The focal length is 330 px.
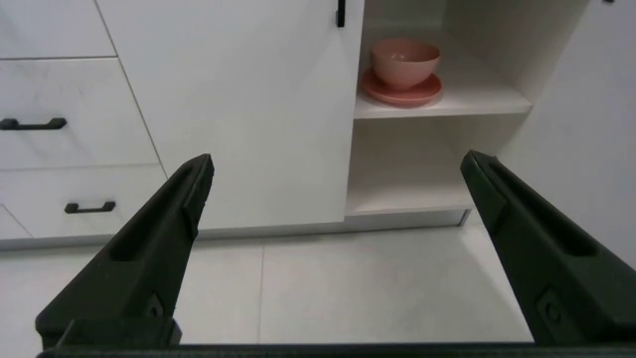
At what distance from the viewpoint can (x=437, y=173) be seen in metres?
0.92

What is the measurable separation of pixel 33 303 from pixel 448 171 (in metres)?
1.10

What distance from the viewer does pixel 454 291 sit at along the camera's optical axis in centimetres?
80.6

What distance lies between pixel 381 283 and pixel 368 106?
43.8cm

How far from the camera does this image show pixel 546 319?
0.09 m

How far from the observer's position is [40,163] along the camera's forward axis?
649 millimetres

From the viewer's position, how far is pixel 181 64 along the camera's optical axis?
53.4 centimetres

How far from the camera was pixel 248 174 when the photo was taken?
69.4cm

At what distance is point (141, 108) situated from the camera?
22.90 inches

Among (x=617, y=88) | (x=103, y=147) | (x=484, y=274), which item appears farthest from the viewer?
(x=484, y=274)

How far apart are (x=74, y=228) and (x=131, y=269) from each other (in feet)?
2.90

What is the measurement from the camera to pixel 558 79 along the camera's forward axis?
605 millimetres

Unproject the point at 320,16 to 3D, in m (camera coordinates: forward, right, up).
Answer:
(0.507, 0.003, 0.260)

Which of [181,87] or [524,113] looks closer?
[181,87]

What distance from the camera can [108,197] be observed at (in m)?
0.71

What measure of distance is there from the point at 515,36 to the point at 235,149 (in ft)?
2.10

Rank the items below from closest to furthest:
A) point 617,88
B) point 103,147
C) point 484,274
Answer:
point 617,88 → point 103,147 → point 484,274

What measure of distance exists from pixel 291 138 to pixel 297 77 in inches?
4.97

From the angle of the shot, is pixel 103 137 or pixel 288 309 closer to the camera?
pixel 103 137

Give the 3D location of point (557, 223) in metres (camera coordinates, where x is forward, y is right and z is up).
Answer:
(0.090, 0.066, -0.011)

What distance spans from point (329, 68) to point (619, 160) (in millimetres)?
489

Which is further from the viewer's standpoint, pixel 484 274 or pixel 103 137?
pixel 484 274

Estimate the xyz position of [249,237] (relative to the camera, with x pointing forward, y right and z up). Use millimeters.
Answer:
(902, -189, -145)
